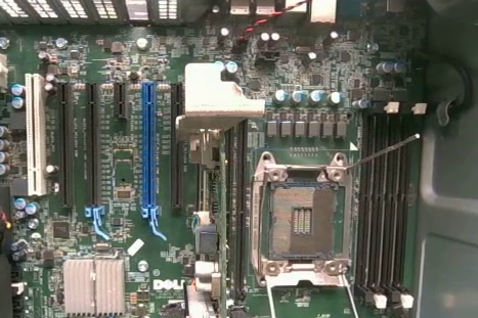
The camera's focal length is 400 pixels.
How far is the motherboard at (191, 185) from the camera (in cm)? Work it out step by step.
Physical span ≈ 30.8 cm
Edges: (9, 188), (416, 182)
Apparent span = √((416 − 9)² + (188 − 182)²) = 407 px
Depth = focal length × physical span / apparent span = 400 × 30.8 / 407 = 30.3 cm
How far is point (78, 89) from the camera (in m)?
0.294
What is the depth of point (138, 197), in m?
0.303
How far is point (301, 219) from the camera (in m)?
0.306
